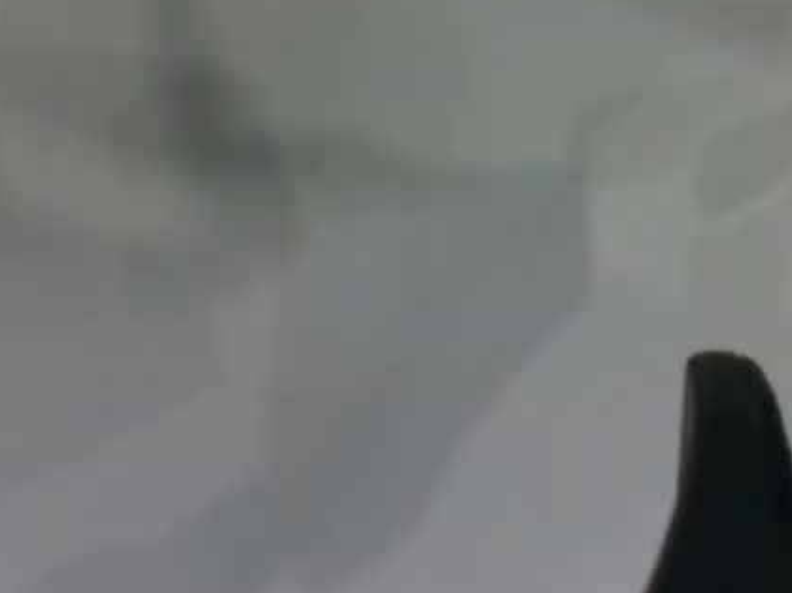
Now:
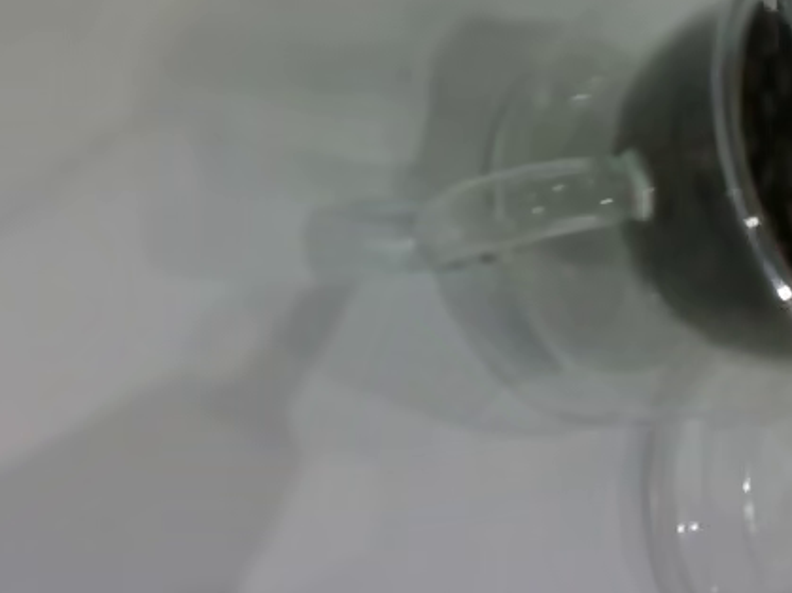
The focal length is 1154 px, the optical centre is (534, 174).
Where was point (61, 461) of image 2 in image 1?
out of view
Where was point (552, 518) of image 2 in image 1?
out of view
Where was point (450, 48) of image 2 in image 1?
out of view
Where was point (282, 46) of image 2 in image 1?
out of view
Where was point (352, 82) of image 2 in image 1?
out of view
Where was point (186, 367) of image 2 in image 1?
out of view
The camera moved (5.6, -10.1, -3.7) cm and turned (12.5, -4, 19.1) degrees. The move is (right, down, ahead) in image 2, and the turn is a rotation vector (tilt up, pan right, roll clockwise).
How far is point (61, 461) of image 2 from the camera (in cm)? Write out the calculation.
Same point in image 1: out of view, so can't triangulate
Depth by eye ~ 19.5 cm
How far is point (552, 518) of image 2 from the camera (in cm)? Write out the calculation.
Same point in image 1: out of view, so can't triangulate
Depth by eye ~ 25.5 cm
